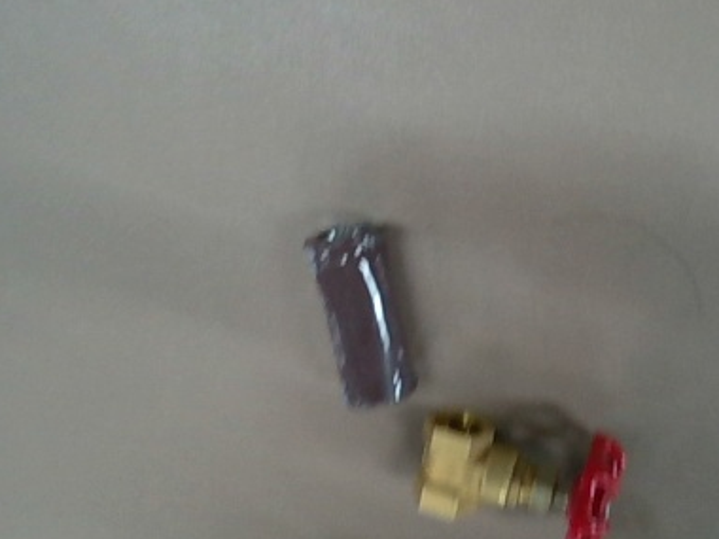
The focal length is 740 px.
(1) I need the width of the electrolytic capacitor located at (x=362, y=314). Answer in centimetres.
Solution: Side to side, the width of the electrolytic capacitor located at (x=362, y=314) is about 2.5 cm.
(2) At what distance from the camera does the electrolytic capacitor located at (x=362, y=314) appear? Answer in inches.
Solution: From the viewpoint of this photo, the electrolytic capacitor located at (x=362, y=314) is 10.1 in away.
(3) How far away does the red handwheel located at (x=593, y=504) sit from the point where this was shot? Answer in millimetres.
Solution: Measured from the camera, the red handwheel located at (x=593, y=504) is 253 mm away.
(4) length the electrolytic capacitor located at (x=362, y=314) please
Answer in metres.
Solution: The physical length of the electrolytic capacitor located at (x=362, y=314) comes to roughly 0.067 m.
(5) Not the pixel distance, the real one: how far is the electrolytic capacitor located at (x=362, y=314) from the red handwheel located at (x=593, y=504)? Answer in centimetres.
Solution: The distance separating the electrolytic capacitor located at (x=362, y=314) and the red handwheel located at (x=593, y=504) is roughly 10.3 cm.
